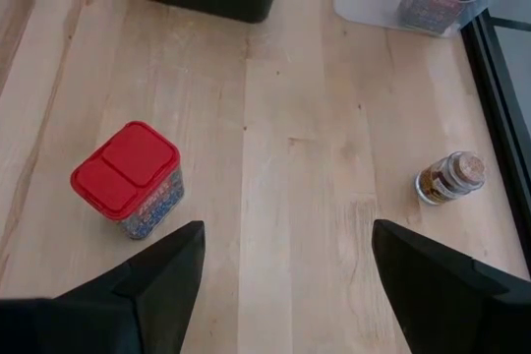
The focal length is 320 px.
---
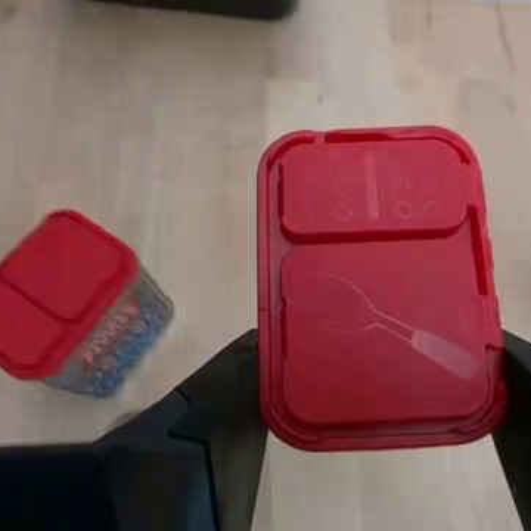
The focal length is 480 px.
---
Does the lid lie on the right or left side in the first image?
Left.

